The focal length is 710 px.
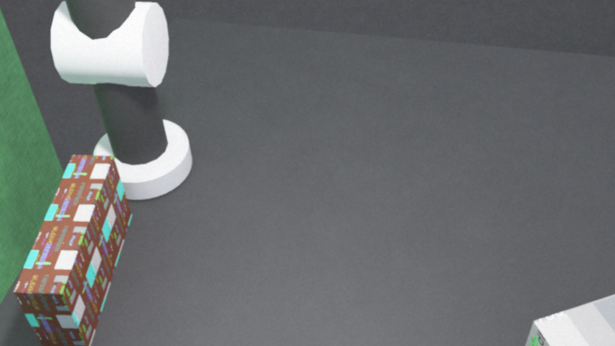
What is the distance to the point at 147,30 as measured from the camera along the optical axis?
0.68 meters

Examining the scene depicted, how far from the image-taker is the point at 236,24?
1.04 metres

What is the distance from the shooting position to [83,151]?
186.5 cm

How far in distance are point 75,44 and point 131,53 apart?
0.06 metres

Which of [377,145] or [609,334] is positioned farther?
[377,145]

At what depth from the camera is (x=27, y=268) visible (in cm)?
61.3

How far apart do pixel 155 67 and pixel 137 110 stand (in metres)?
0.06

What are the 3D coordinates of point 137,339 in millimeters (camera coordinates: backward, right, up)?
(-665, -159, -155)

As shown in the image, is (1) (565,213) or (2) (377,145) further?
(2) (377,145)

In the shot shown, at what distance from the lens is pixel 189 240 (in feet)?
2.46

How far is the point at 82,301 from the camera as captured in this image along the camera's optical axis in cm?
63.9

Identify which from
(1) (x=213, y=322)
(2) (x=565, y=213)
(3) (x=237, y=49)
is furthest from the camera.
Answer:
(3) (x=237, y=49)

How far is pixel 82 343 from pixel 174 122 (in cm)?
32.5

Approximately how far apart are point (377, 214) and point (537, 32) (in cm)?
162.2

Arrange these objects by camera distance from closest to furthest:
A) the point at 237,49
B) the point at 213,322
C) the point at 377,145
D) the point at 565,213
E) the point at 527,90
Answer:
the point at 213,322
the point at 565,213
the point at 377,145
the point at 527,90
the point at 237,49

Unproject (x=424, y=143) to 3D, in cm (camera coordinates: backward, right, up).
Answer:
(-84.2, 13.8, 3.4)

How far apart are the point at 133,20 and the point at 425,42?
46.0cm

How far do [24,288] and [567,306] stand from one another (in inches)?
19.32

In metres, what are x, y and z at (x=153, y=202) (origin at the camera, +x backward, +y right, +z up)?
(-0.789, -0.171, -0.032)

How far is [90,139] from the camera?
1.90 m

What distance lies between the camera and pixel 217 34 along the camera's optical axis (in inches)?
40.16

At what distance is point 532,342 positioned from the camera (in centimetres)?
58.8

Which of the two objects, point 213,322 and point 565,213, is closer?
point 213,322
